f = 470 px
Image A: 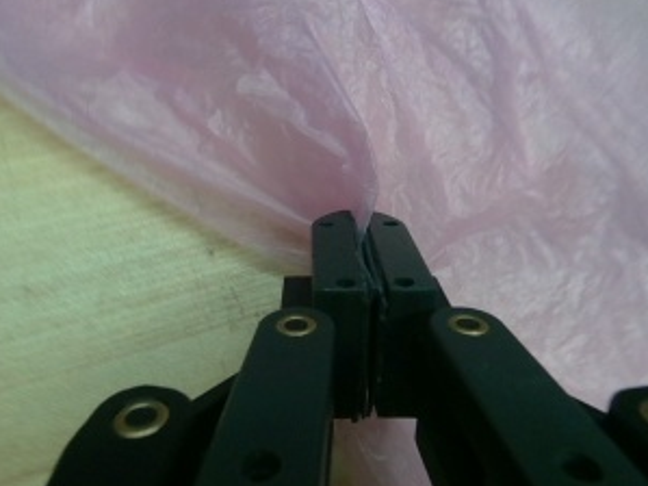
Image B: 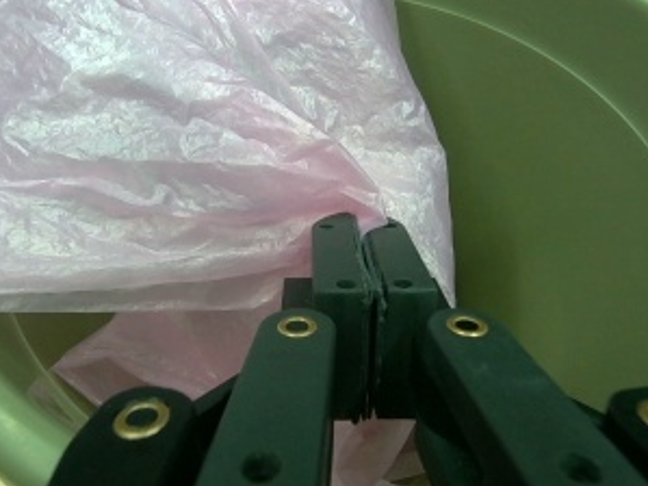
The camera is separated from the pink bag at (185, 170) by 12.1 cm.
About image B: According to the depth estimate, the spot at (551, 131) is 19.9 cm from the camera.
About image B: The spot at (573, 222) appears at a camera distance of 19.6 cm.
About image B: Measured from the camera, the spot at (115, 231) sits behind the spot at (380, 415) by 2.9 cm.
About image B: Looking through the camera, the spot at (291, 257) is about 12.1 cm away.
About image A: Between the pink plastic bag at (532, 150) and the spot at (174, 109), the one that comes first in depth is the spot at (174, 109).
